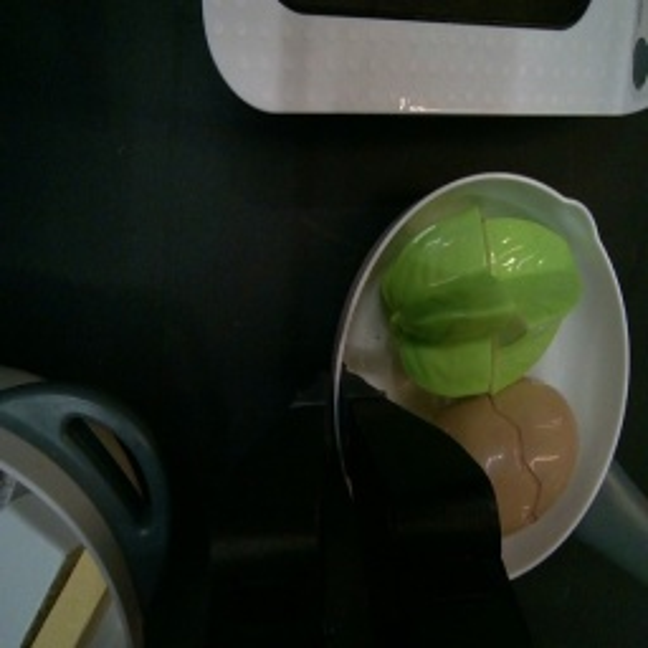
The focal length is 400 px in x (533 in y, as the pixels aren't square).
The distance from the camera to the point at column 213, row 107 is 0.138 m.
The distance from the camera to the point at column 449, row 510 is 0.071 m.
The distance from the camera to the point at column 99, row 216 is 0.137 m.
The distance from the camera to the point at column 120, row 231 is 0.139 m.
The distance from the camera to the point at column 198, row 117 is 0.138 m.
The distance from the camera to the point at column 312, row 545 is 0.070 m.
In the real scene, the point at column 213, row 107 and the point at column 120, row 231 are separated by 0.046 m, point to point.
